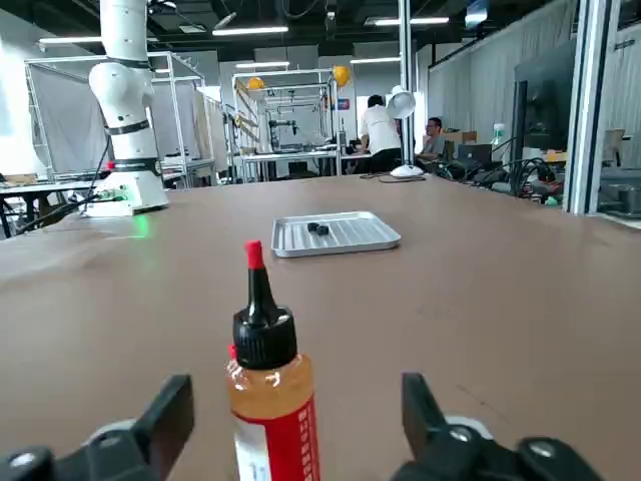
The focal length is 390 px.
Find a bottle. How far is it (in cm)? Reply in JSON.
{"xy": [270, 378], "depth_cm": 13.2}
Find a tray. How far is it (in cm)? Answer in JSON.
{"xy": [355, 230], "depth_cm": 68.2}
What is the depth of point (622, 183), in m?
0.727
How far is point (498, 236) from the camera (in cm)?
60.7
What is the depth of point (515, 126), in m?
1.391
